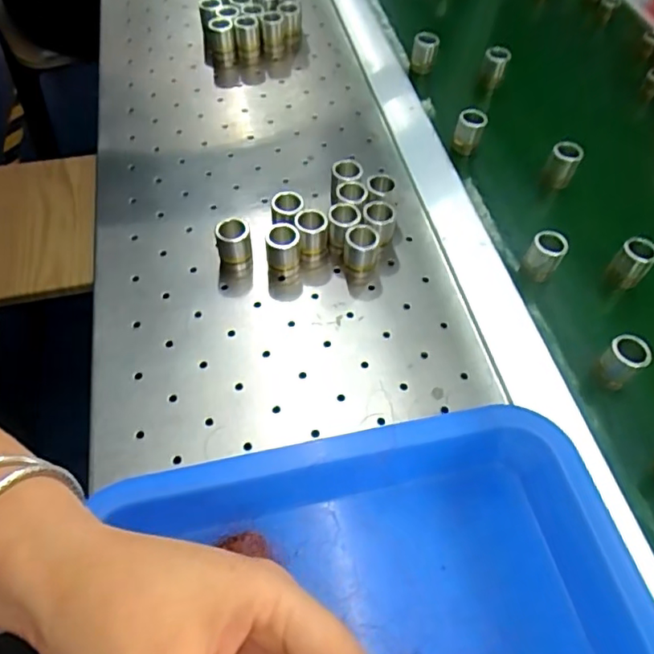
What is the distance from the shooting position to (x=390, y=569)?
278mm

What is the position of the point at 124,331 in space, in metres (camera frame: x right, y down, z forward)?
(-0.129, 0.003, 0.359)

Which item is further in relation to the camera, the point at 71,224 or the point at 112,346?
the point at 71,224

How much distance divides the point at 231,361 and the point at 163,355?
43 millimetres

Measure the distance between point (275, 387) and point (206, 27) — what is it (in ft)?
1.162

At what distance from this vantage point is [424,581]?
0.275m

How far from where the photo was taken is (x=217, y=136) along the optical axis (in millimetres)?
468

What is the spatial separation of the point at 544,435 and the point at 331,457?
0.114 m

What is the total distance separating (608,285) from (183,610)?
0.362 m

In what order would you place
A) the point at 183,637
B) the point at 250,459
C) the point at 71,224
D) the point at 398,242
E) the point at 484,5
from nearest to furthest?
the point at 183,637
the point at 250,459
the point at 398,242
the point at 71,224
the point at 484,5

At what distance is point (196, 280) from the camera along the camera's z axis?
1.278 ft

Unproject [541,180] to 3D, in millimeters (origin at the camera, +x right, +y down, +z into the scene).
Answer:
(174, -119, 459)

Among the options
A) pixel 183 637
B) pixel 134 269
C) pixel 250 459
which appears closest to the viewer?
pixel 183 637

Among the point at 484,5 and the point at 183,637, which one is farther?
the point at 484,5

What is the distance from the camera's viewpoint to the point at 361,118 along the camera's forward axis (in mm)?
480

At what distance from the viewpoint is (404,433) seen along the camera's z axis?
29.4 cm

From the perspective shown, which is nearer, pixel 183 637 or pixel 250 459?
pixel 183 637

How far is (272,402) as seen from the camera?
1.102ft

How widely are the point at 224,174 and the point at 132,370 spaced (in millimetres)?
178

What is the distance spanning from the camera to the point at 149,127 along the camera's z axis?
1.547ft

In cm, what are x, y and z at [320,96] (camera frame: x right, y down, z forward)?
(-0.5, -20.0, 49.1)

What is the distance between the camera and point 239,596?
0.180m

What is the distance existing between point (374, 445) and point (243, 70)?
39.0 centimetres
